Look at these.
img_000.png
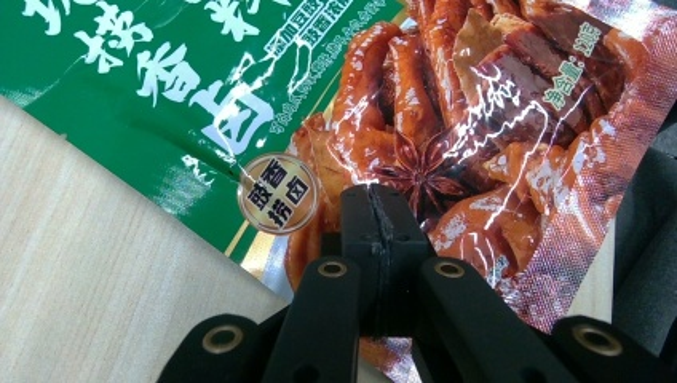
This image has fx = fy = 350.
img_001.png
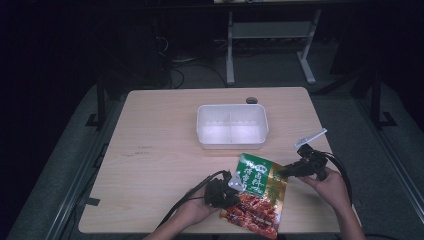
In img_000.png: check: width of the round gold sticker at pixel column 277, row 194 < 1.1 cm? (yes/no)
no
